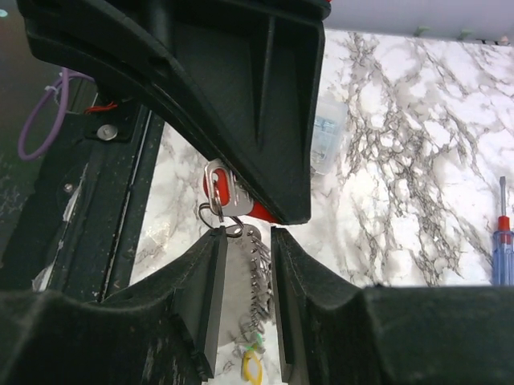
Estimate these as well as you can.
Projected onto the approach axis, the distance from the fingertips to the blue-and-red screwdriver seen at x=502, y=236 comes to 14.7 centimetres.
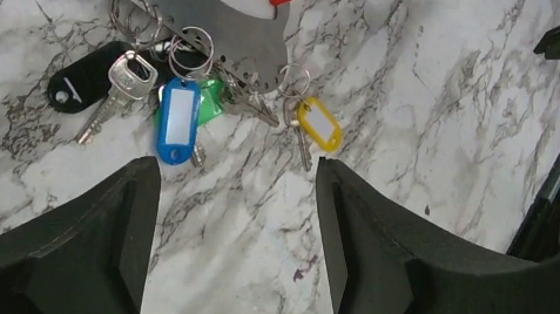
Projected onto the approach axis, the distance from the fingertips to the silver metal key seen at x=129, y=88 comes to 8.2 centimetres.
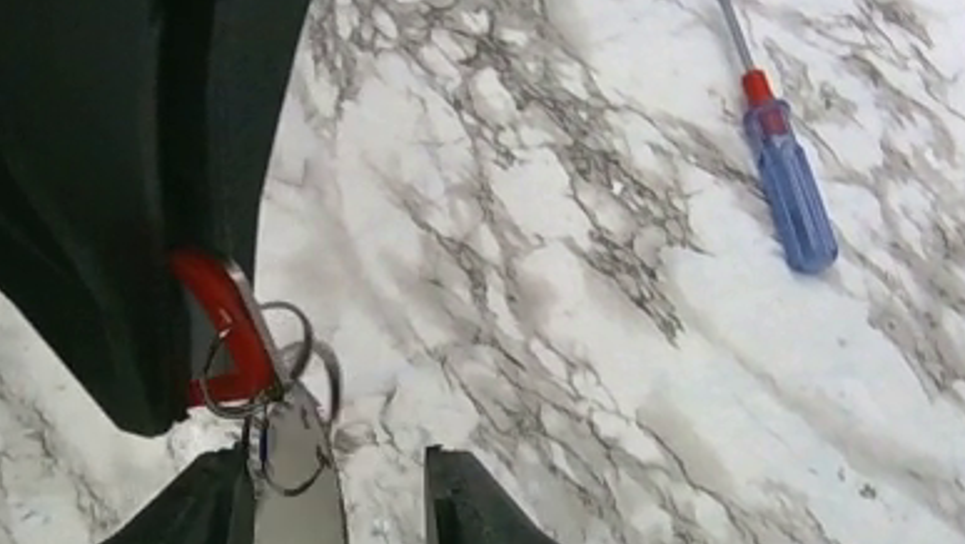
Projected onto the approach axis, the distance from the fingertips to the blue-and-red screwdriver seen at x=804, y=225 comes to 26.9 centimetres.
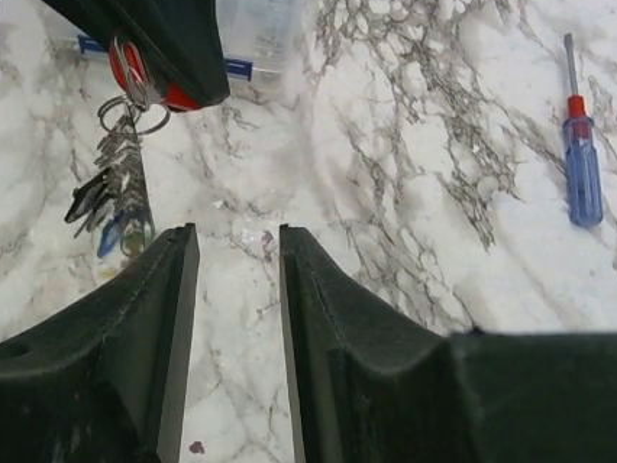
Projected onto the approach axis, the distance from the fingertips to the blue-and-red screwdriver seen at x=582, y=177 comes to 20.7 centimetres.
